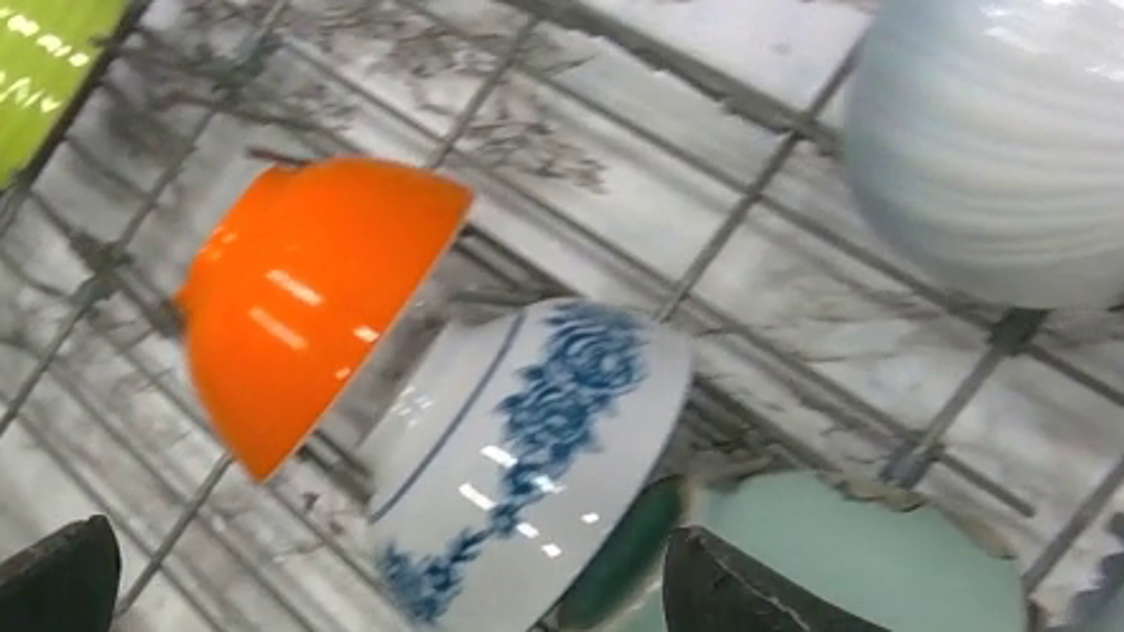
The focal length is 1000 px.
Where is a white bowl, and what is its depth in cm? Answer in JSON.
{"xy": [531, 424], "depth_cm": 24.0}
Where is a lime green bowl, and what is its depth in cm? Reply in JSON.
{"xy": [11, 57], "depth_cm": 37.9}
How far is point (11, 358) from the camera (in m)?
0.498
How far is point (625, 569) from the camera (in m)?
0.240
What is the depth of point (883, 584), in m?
0.207
